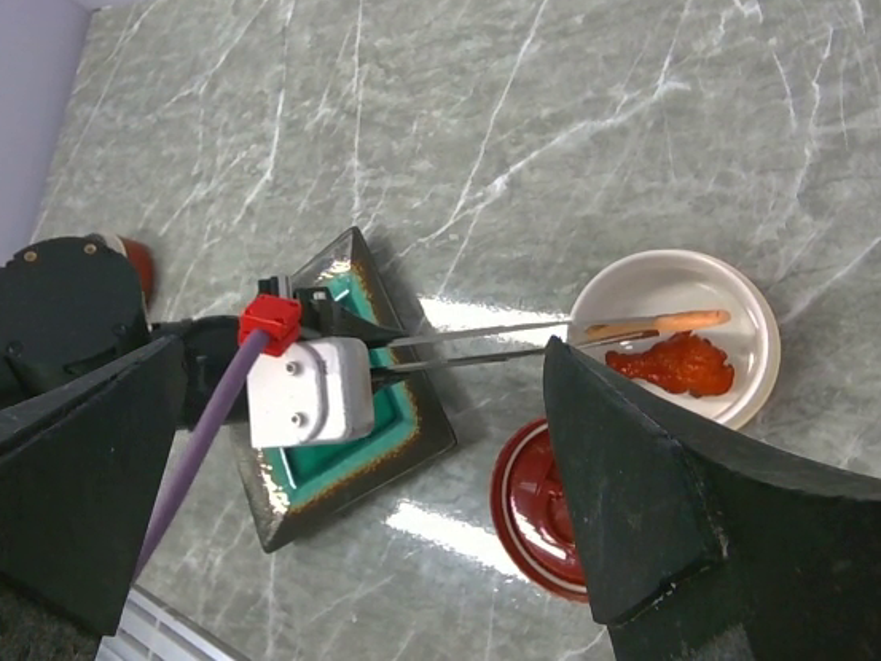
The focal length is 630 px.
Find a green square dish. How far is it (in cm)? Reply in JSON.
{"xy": [298, 486], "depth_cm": 53.1}
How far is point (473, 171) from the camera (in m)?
0.517
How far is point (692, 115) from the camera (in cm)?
42.9
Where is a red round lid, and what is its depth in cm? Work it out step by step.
Pixel: (528, 500)
Edges: (512, 438), (548, 588)
Size in the image = √((548 − 512)² + (588 − 438)²) = 154 px
Physical size ≈ 9.8 cm
Depth = focal length × physical size ÷ size in the image = 630 × 9.8 ÷ 154 = 40.1 cm
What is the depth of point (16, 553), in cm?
8.2
